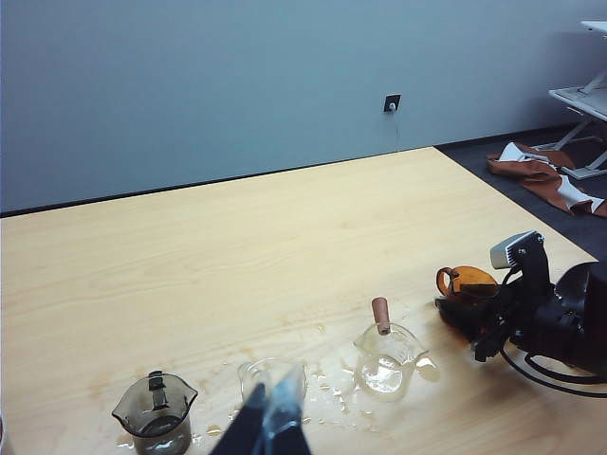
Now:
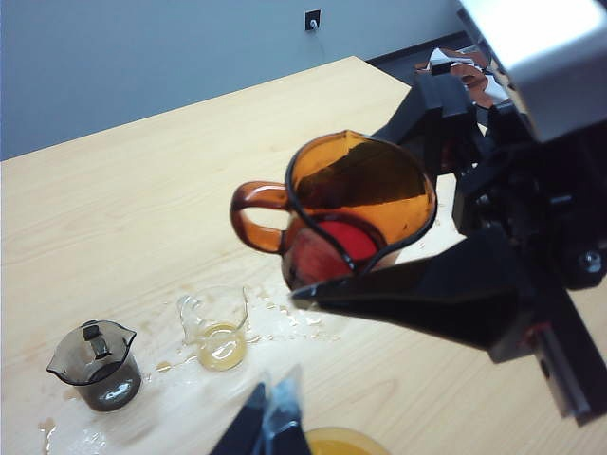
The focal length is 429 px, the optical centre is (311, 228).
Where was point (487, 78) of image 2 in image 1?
[562, 177]
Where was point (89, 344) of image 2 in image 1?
[151, 394]
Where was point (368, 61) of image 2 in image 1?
[440, 147]
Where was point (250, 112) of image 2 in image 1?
[328, 187]
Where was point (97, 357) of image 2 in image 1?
[155, 408]
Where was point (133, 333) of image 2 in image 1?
[195, 392]
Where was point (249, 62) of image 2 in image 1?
[327, 134]
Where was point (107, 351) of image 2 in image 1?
[165, 403]
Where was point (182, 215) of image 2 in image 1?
[252, 278]
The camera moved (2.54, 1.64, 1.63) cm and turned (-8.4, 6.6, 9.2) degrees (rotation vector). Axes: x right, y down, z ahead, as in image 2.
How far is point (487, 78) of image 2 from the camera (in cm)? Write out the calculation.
Same point in image 1: (562, 177)
Lens distortion: small
Without the rotation = (562, 177) rotated by (8.4, -6.6, -9.2) degrees = (491, 81)
Disparity in x = 491 - 487 = 4 px, too small to triangulate
Estimated depth ~ 266.7 cm
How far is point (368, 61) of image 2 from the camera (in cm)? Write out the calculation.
Same point in image 1: (440, 147)
Lens distortion: small
Without the rotation = (440, 147) rotated by (8.4, -6.6, -9.2) degrees = (372, 66)
Disparity in y = 66 - 61 = 5 px, too small to triangulate
Estimated depth ~ 270.2 cm
